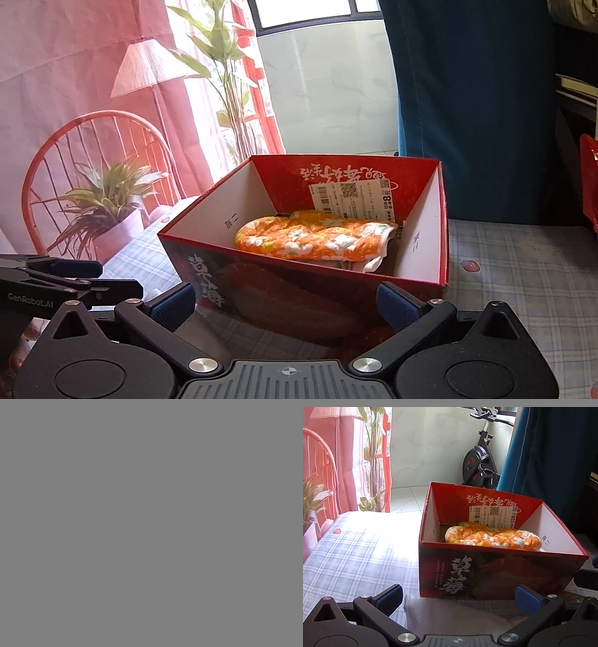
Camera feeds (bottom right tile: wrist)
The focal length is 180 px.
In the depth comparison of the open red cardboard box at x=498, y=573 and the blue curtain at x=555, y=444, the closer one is the open red cardboard box.
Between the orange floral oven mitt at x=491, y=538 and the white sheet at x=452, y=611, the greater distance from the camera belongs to the orange floral oven mitt.
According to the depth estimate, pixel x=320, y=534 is sixteen inches from the camera.
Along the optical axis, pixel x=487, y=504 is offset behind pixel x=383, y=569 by four inches.
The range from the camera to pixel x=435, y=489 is sixteen inches.
